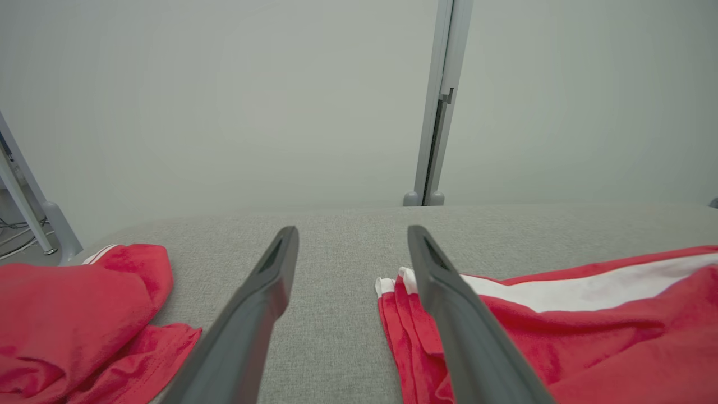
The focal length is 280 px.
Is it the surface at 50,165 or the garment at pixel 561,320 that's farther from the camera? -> The surface at 50,165
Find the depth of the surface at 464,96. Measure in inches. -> 25.3 in
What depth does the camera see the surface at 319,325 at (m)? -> 0.225 m
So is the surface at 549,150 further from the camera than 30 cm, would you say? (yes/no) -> Yes
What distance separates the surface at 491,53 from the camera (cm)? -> 59.6 cm
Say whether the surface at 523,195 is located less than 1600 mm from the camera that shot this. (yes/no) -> Yes
